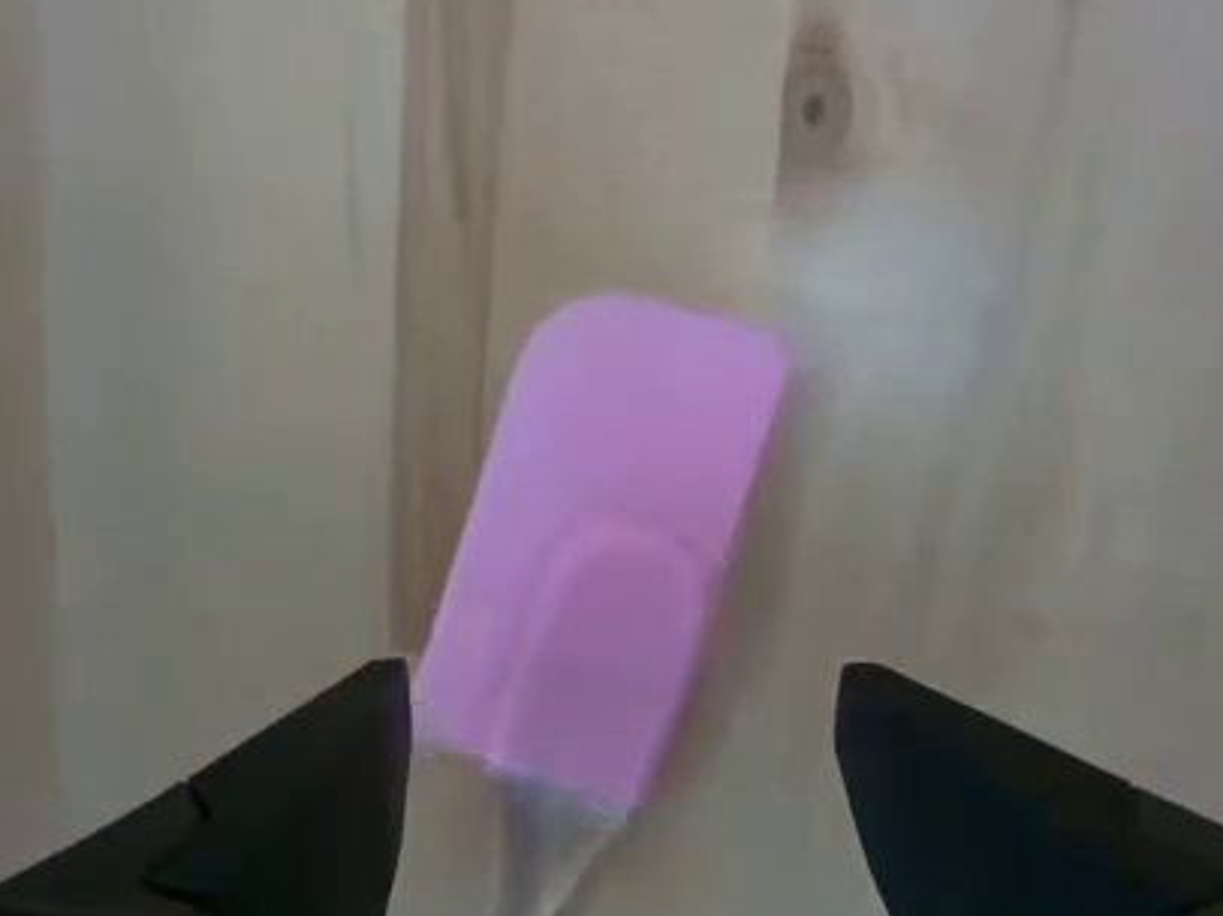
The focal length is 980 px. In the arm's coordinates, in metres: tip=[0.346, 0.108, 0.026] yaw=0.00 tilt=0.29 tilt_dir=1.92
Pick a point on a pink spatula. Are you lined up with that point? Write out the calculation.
Pink spatula: at (603, 540)
Spot straight below the gripper: (630, 674)
Gap right in the image ≈ -0.004 m
Gap up in the image ≈ 0.017 m
Image right, in the arm's axes = (cos(yaw), sin(yaw)) = (cos(0.00), sin(0.00)) = (1.000, 0.000)
Image up, in the arm's axes = (-sin(yaw), cos(yaw)) = (0.000, 1.000)
Move = gap right × image right + gap up × image up = -0.004 × (1.000, 0.000) + 0.017 × (0.000, 1.000) = (-0.004, 0.017) m
Goal = tip + move = (0.346, 0.108) + (-0.004, 0.017) = (0.342, 0.125) m
Distance to move = √((-0.004)² + 0.017²) = 0.017 m
Lined up (within 0.02 m)? 0.017 < 0.02, so yes
